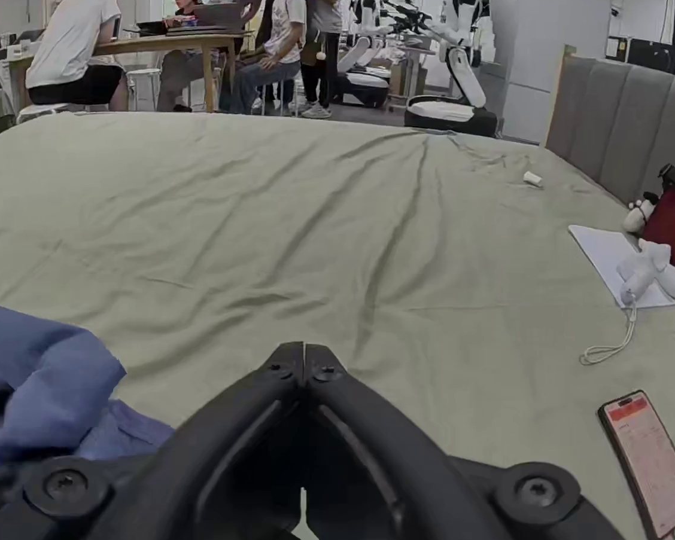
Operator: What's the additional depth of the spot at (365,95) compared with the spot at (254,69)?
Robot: approximately 1.46 m
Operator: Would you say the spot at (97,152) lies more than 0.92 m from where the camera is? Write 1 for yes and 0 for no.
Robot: 0
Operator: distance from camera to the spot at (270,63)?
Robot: approximately 1.92 m
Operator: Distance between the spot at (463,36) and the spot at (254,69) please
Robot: approximately 1.47 m
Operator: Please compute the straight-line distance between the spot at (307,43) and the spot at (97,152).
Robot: approximately 1.92 m
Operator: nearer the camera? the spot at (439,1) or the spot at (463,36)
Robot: the spot at (463,36)
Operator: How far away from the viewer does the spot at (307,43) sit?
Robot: approximately 2.00 m
